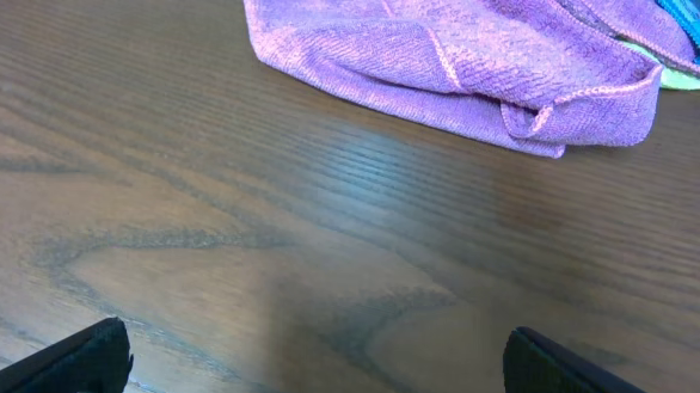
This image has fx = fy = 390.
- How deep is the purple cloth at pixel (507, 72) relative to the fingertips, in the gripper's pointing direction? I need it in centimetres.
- About 13 cm along the axis.
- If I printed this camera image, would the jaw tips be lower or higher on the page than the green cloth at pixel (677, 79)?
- The jaw tips are lower in the camera image.
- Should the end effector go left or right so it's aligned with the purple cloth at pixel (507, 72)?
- I'm going with right.
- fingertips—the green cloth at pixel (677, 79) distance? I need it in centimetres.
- 29 cm, roughly.
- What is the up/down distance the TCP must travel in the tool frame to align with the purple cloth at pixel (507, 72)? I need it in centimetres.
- Roughly 6 cm up.
